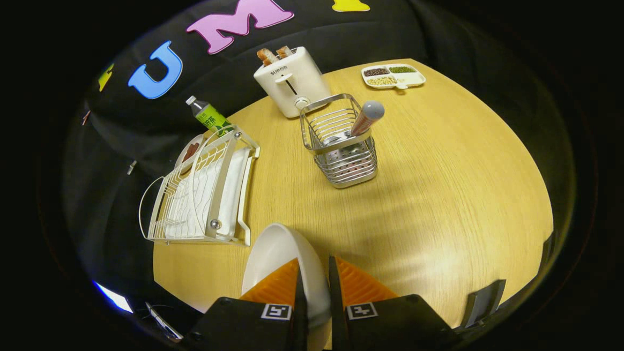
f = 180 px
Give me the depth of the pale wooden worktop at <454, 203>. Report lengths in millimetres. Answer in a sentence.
The camera is 164 millimeters from the pale wooden worktop at <454, 203>.

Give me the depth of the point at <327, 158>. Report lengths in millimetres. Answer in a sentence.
The camera is 201 millimeters from the point at <327, 158>.

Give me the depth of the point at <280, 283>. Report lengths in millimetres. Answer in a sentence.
The camera is 90 millimeters from the point at <280, 283>.

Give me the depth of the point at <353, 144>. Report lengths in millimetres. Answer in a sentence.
The camera is 185 millimeters from the point at <353, 144>.

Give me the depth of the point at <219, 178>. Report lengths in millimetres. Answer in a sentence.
The camera is 253 millimeters from the point at <219, 178>.

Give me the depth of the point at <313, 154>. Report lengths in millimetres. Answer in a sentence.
The camera is 187 millimeters from the point at <313, 154>.

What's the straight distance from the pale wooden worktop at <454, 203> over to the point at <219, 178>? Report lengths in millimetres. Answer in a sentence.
My estimate is 340 millimeters.

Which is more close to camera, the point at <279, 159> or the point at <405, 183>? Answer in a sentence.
That's the point at <405, 183>.

